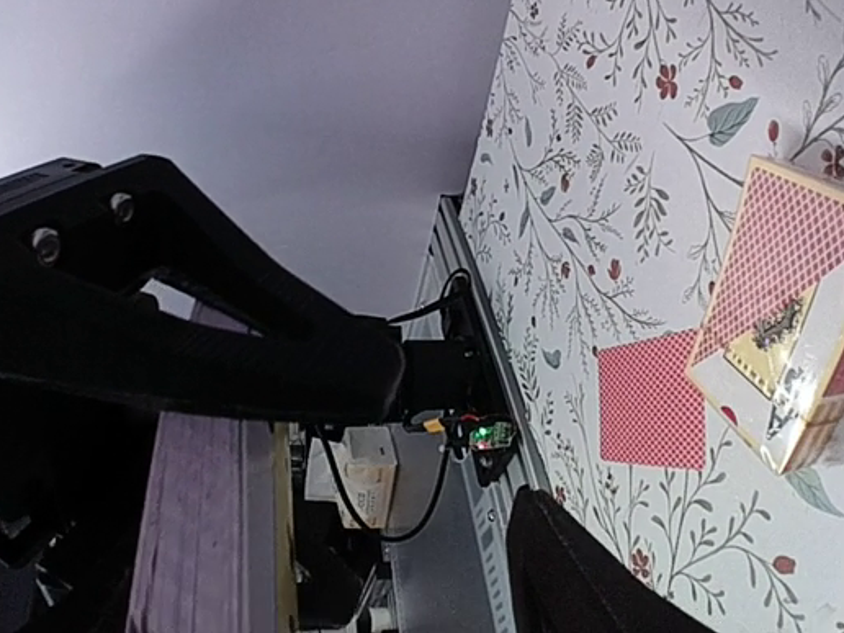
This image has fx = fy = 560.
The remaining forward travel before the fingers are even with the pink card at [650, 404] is 117 mm.
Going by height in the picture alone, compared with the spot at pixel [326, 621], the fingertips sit higher.
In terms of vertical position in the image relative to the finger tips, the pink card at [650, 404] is further up.
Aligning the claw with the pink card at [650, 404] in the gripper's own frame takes 147 mm right and 87 mm down.
